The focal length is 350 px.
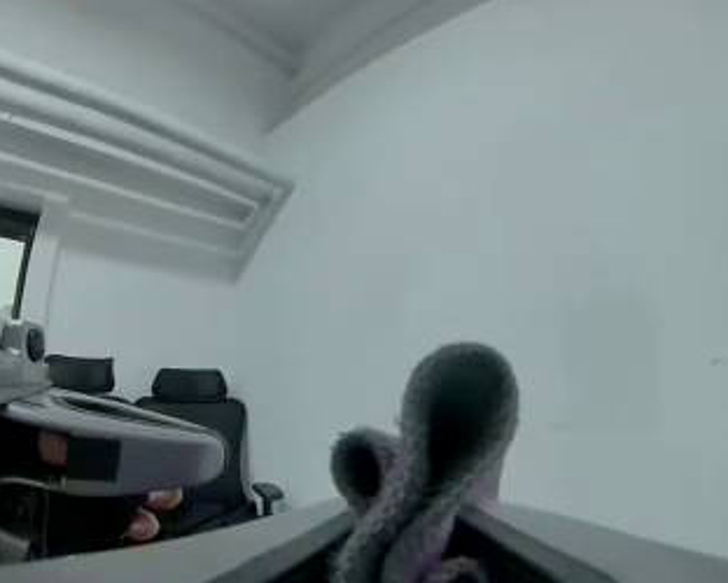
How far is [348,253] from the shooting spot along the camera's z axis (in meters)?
1.384

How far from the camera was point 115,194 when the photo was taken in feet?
5.343

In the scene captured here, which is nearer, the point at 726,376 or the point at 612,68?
the point at 726,376

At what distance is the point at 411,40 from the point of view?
141.6 centimetres

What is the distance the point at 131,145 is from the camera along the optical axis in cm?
137.3

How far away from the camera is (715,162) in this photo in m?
0.566

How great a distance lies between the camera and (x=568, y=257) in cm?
79.7

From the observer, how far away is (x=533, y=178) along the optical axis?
0.906 metres

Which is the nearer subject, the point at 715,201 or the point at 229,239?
the point at 715,201

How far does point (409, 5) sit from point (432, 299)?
1.712m

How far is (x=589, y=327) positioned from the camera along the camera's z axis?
0.727 metres

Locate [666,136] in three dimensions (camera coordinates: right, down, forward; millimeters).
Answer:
(729, -408, 658)

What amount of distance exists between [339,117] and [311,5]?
4.125ft

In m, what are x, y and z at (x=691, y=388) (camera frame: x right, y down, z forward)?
(0.680, 0.192, 0.533)

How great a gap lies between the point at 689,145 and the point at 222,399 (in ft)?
6.560

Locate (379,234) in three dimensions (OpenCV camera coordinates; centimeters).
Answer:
(5.4, -21.0, 128.9)

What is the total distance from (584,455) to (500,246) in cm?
59.4

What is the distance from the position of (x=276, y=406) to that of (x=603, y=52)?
180.8cm

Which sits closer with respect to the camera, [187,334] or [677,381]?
[677,381]

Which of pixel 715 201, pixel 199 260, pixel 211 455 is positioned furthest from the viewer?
pixel 199 260

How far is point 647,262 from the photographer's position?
0.656 metres

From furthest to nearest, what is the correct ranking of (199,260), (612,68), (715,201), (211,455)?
(199,260) > (612,68) > (715,201) > (211,455)

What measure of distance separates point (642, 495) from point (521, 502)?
0.296 metres
